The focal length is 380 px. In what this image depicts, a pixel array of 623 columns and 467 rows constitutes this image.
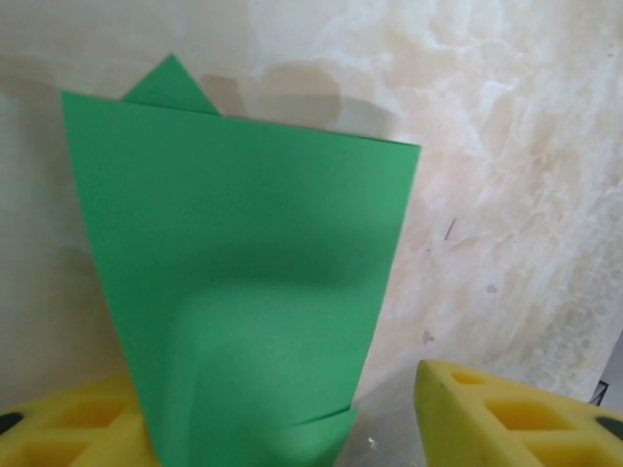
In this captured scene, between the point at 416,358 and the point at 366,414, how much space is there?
35mm

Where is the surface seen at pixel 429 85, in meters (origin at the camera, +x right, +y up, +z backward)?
(0.040, 0.049, -0.122)

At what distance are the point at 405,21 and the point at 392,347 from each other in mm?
121

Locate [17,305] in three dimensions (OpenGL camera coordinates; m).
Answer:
(-0.055, -0.013, -0.073)

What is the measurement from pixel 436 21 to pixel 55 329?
0.129 meters

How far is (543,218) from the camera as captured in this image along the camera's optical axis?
21.5cm

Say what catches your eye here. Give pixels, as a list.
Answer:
- paper (243,272)

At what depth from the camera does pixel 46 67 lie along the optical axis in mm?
64

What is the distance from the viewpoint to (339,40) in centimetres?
9.6

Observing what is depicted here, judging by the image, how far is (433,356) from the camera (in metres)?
0.188

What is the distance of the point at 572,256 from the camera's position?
27.1 cm

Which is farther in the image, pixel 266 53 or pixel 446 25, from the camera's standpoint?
pixel 446 25

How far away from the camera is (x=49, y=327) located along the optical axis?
7.8 centimetres

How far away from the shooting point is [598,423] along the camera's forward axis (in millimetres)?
62

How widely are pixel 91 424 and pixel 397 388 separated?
13.8 cm

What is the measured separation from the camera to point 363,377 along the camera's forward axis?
0.512 feet

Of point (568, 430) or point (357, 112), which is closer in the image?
point (568, 430)
